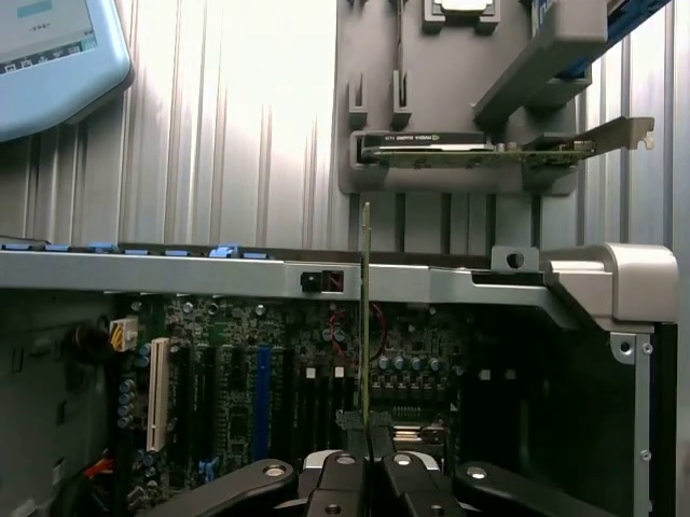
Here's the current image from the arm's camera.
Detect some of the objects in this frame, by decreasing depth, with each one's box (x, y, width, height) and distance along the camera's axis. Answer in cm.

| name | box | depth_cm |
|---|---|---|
| gray plastic holder tray | [335, 0, 266, 195] | 35.4 |
| computer motherboard | [118, 295, 355, 216] | 34.1 |

